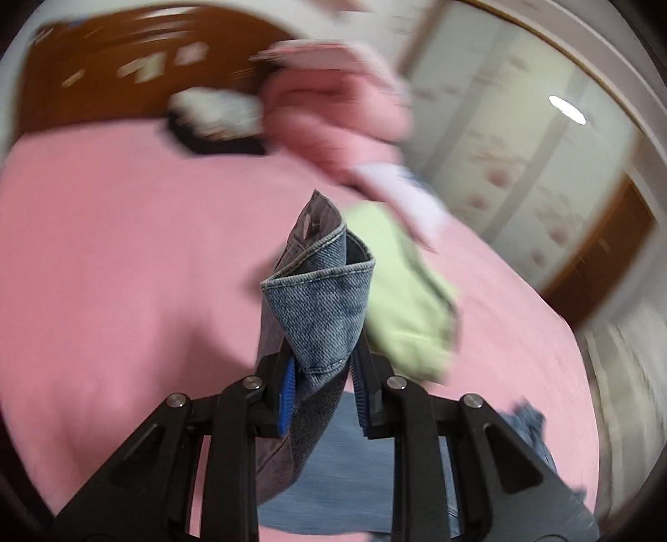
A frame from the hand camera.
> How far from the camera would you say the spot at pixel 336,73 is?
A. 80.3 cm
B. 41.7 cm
A
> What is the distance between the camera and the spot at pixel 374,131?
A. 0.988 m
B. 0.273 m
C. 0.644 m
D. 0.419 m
A
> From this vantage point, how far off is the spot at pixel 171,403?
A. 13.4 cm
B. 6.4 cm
B
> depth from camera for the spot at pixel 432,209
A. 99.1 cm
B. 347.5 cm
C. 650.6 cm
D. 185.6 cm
A
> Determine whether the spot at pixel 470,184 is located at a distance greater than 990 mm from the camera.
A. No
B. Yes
B
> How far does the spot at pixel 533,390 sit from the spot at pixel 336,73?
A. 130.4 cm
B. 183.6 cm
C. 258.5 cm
A
